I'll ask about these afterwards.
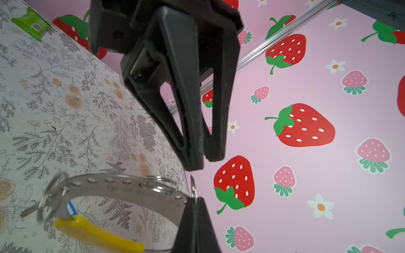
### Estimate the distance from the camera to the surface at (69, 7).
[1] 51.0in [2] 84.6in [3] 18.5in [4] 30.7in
3

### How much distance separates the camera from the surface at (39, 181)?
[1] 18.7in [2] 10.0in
2

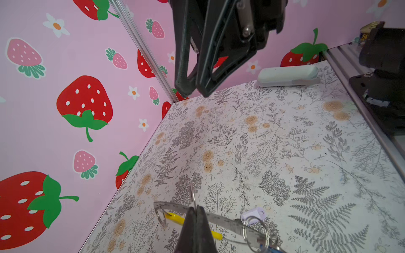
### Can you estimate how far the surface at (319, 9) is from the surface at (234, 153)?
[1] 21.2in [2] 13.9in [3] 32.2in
1

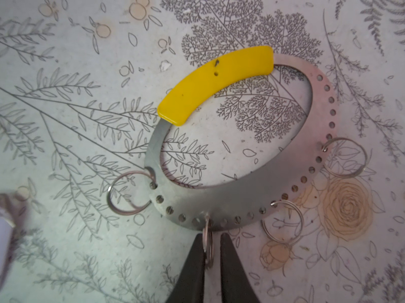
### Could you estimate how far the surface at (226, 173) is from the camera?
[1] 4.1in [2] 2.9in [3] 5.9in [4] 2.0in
1

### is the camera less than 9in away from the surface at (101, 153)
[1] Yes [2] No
1

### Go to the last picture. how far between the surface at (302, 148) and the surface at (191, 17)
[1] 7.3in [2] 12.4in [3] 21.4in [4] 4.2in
4

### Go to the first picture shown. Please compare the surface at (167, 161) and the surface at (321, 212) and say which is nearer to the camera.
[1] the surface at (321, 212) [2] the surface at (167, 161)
1

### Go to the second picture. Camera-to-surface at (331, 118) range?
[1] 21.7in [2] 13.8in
2

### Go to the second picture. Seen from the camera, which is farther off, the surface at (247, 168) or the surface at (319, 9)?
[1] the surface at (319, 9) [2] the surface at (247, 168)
1

